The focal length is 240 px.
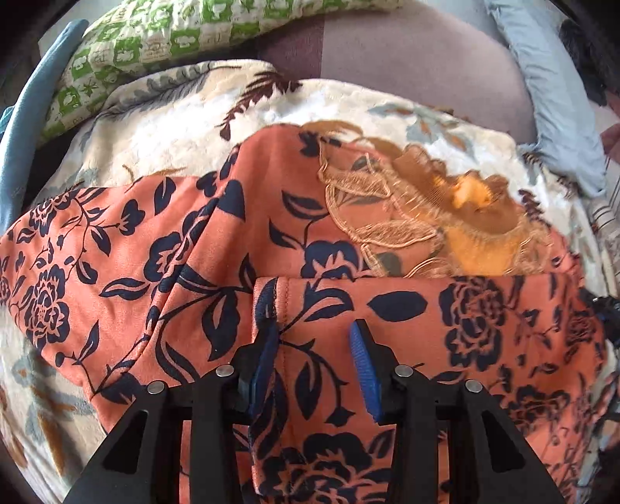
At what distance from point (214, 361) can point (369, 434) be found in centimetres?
9.0

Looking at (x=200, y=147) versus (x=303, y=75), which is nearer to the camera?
(x=200, y=147)

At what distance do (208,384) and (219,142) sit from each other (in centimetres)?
20.7

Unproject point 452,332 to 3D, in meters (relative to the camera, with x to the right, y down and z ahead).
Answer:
(0.084, 0.041, 0.124)

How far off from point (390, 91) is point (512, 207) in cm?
24.2

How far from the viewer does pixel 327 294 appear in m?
0.127

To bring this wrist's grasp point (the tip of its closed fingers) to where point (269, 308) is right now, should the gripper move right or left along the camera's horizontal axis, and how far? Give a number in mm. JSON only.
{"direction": "left", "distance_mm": 22}

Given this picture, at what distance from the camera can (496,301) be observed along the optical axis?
13.5 centimetres

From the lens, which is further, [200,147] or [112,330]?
[200,147]

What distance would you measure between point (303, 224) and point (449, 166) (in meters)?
0.194

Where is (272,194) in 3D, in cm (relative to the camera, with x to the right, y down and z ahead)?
(-2.3, -4.0, 13.3)

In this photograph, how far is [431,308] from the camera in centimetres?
12.8

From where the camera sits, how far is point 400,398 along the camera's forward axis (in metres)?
0.067

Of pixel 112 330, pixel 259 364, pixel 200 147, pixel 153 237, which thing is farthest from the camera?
pixel 200 147

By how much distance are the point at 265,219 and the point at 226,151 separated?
0.107 m

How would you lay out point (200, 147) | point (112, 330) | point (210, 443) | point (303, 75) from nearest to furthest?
point (210, 443) < point (112, 330) < point (200, 147) < point (303, 75)

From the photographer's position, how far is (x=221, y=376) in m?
0.072

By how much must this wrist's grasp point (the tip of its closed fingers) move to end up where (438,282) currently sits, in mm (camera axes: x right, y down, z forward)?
(78, -24, 4)

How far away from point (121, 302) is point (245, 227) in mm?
97

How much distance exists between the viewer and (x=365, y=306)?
12.6cm

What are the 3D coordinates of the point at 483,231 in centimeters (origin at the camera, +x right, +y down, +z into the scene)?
(13.7, -2.7, 15.6)

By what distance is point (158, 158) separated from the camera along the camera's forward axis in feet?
0.586

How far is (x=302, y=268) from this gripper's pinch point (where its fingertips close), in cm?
3.4

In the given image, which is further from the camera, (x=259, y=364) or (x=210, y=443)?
(x=259, y=364)

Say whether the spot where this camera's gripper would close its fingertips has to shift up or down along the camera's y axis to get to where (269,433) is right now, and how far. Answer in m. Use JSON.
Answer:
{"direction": "down", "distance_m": 0.047}

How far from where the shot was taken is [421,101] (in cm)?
28.1

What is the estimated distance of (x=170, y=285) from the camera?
0.108 meters
